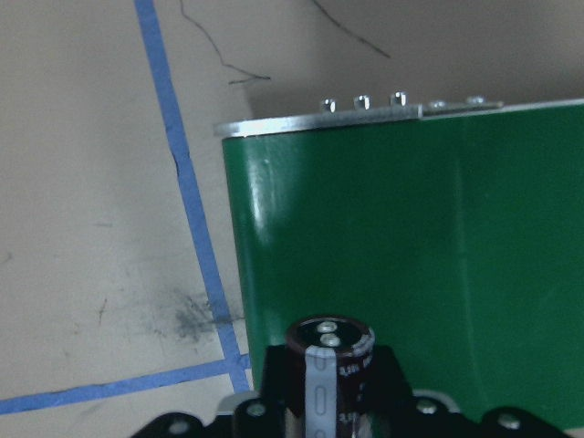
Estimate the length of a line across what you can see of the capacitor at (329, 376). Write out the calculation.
Real span ≈ 2.6 cm
Edge pixels: (287, 376), (368, 376)
Apparent span = 368 − 287 = 81 px
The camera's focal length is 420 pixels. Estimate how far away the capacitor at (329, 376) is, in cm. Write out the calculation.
Distance from the camera = focal length × real span / apparent span = 420 × 2.6 / 81 = 13.5 cm
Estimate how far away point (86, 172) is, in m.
0.237
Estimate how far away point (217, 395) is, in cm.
27.2
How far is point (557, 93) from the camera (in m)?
0.234
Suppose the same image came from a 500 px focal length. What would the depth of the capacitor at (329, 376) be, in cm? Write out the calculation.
Distance from the camera = focal length × real span / apparent span = 500 × 2.6 / 81 = 16.0 cm
